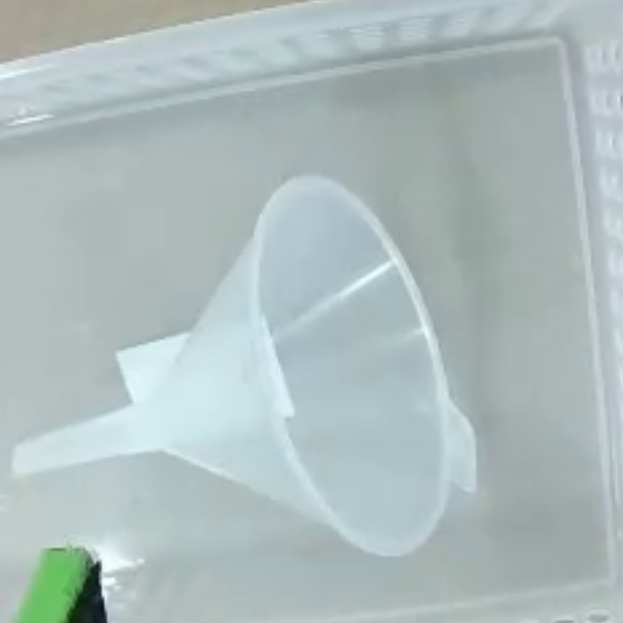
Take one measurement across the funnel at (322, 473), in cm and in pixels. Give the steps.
Real size ≈ 10.4 cm
Endpoints: (183, 332), (403, 554)
Apparent size = √((403 − 183)² + (554 − 332)²) = 313 px
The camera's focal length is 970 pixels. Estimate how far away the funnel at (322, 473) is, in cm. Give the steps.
Distance = focal length × real size / apparent size = 970 × 10.4 / 313 = 32.2 cm
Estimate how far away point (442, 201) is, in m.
0.289
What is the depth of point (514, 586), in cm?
32.1
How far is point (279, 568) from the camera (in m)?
0.323
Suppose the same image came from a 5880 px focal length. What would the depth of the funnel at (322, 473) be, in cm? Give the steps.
Distance = focal length × real size / apparent size = 5880 × 10.4 / 313 = 195.4 cm
